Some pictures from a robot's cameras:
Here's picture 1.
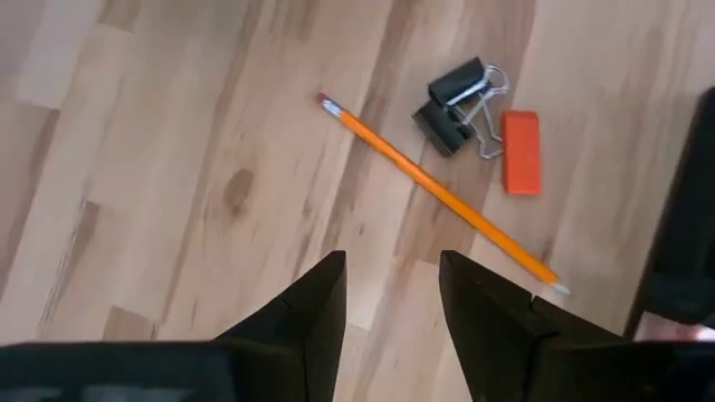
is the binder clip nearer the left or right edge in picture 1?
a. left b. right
b
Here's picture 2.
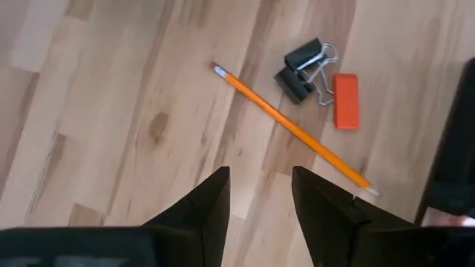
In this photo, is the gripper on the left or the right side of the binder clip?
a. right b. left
b
